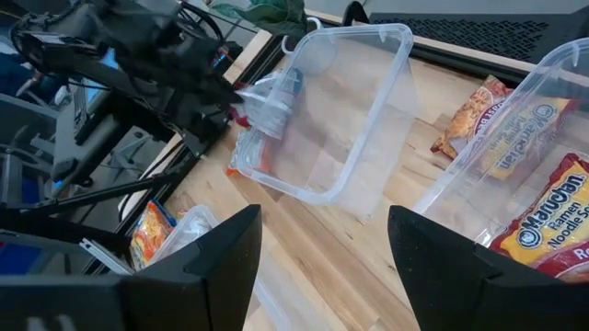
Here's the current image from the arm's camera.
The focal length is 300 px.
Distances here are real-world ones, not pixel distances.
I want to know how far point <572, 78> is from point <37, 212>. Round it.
86 cm
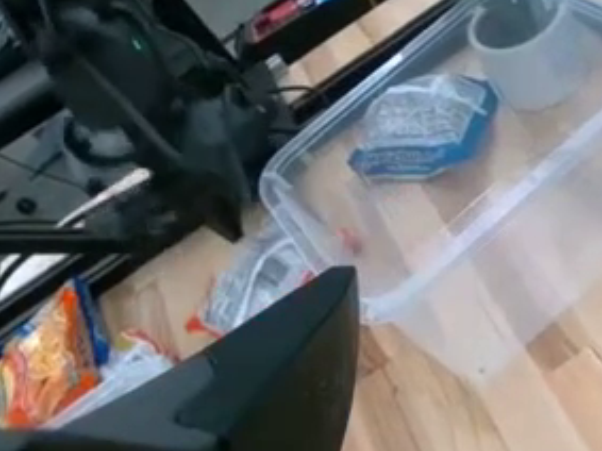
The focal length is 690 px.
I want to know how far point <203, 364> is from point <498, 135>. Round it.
56 cm
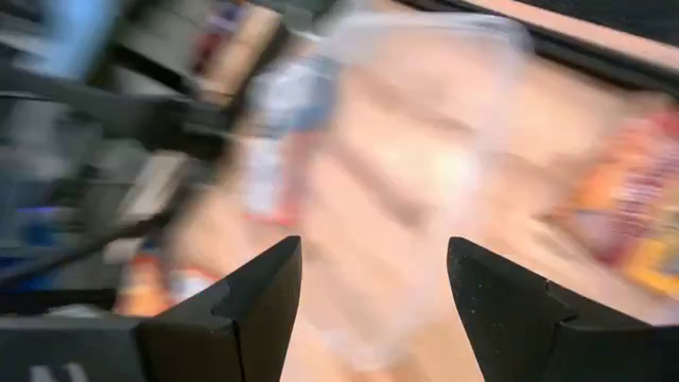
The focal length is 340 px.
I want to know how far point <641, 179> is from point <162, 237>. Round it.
61 cm
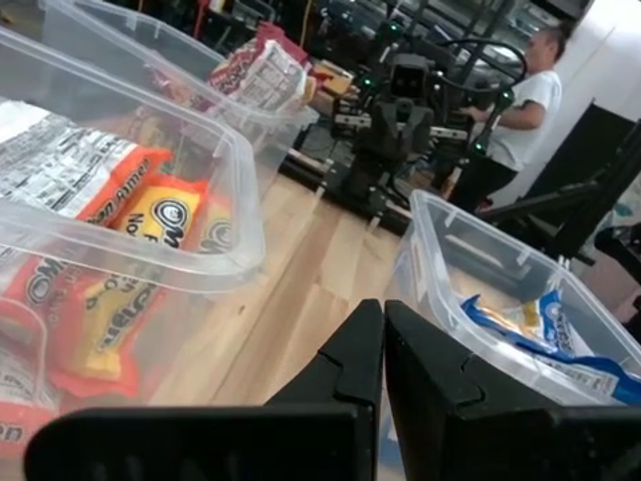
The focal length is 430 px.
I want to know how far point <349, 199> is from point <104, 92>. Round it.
52 cm
